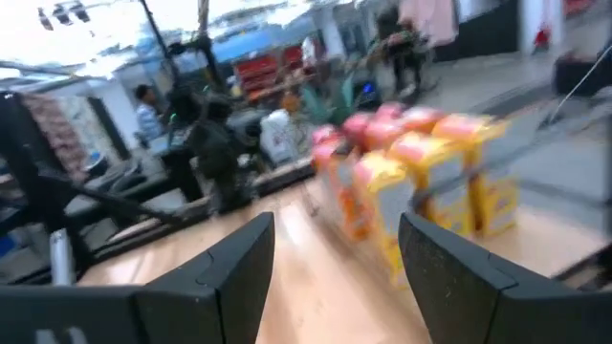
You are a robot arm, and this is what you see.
(1) What's the distance from the claw tips to the yellow box near (430, 154) (mm)?
Solution: Roughly 220 millimeters.
